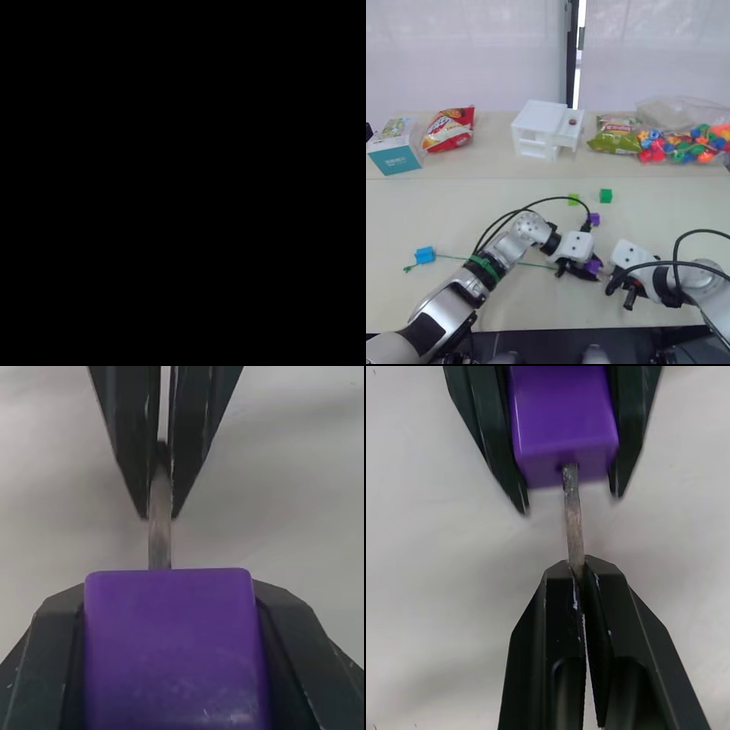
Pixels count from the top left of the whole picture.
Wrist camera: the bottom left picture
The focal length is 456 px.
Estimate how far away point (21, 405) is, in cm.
14.7
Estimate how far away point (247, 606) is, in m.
0.074
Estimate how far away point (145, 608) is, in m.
0.075
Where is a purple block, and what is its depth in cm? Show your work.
Pixel: (172, 659)
Edge pixels: (85, 663), (264, 658)
Size in pixels = sqrt((264 - 85)^2 + (663 - 658)^2) = 179 px
Actual size: about 2.8 cm
Depth = focal length * actual size / size in pixels = 456 * 2.8 / 179 = 7.1 cm
